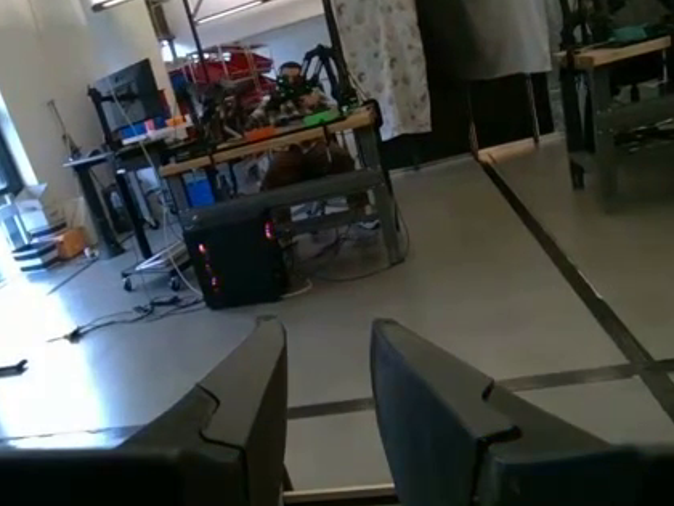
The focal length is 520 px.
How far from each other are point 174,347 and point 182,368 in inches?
10.24

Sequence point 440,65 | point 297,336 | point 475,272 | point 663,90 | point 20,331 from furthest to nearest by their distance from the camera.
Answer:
point 440,65 → point 20,331 → point 663,90 → point 475,272 → point 297,336

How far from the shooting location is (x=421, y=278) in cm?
279.8

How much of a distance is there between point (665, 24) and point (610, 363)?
197.9 centimetres

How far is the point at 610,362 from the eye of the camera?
71.91 inches

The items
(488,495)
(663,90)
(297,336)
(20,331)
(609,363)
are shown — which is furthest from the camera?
(20,331)

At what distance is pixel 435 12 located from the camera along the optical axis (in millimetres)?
4173

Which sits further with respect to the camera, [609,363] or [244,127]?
[244,127]

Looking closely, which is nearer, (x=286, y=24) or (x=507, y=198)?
(x=507, y=198)

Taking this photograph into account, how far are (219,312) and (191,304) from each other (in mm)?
307

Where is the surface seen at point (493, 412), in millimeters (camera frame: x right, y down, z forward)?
(20, 20, 69)

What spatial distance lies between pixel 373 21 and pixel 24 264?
4016 millimetres

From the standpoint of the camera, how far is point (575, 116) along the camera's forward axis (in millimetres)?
3341

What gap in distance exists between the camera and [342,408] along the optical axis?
1.909m

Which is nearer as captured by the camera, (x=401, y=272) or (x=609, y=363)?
(x=609, y=363)

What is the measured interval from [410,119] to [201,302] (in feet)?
6.385

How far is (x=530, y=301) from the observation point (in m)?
2.323

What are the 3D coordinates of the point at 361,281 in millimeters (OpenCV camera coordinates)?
(132, 160, 2931)

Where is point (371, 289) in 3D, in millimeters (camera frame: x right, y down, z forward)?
(177, 195, 2806)

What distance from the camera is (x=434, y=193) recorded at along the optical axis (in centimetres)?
423.9

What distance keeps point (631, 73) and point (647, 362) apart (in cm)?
186.7

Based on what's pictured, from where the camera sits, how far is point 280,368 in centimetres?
8.2

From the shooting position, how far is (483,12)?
4105 mm
